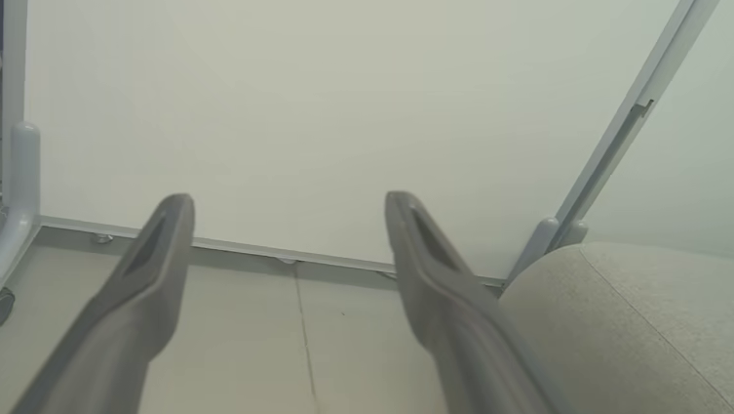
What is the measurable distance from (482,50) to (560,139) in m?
0.247

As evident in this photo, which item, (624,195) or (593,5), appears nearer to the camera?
(593,5)

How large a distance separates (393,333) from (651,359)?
0.459m

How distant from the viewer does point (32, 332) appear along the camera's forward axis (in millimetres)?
637

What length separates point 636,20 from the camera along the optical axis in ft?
2.623

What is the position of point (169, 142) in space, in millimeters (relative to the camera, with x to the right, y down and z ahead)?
(-308, -101, 706)

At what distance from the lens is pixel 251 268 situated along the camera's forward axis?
3.059 feet

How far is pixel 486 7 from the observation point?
0.722m

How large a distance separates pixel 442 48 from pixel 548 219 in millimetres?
443

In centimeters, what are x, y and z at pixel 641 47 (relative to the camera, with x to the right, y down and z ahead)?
(45.6, -26.7, 83.2)

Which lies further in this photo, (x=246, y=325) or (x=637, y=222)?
(x=637, y=222)

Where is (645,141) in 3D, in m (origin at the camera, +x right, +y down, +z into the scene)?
(0.517, -0.125, 0.948)

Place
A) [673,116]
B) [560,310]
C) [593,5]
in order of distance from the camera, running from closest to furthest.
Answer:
1. [560,310]
2. [593,5]
3. [673,116]

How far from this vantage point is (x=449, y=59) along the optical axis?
0.753 metres

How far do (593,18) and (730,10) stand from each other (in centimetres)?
25.7

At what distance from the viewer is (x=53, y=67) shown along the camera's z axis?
0.601 metres

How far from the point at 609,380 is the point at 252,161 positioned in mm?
554

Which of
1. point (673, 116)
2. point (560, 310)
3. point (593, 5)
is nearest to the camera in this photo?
point (560, 310)

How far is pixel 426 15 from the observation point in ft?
2.305

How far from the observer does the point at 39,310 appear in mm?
670

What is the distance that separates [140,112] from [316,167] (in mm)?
294

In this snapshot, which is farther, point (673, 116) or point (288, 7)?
point (673, 116)

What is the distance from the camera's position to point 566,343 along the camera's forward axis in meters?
0.615
